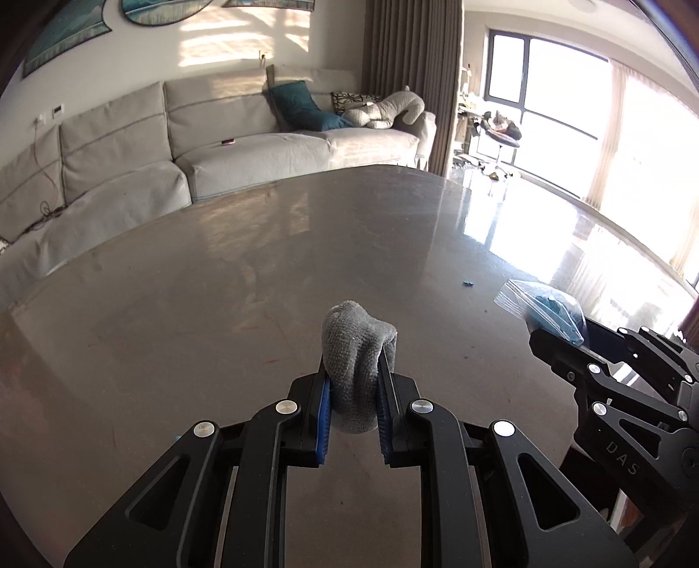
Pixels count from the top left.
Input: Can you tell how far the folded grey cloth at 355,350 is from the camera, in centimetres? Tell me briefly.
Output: Maybe 10.1 cm.
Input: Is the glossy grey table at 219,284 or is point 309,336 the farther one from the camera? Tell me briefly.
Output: Farther: the glossy grey table at 219,284
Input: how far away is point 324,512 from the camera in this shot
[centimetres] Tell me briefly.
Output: Roughly 12.3 cm.
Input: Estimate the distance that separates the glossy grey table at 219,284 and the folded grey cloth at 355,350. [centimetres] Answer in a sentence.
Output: That's roughly 24.0 cm.
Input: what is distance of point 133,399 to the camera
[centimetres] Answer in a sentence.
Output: I'd estimate 16.2 cm.
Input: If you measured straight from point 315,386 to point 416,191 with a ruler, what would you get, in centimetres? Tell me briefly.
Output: 55.7 cm
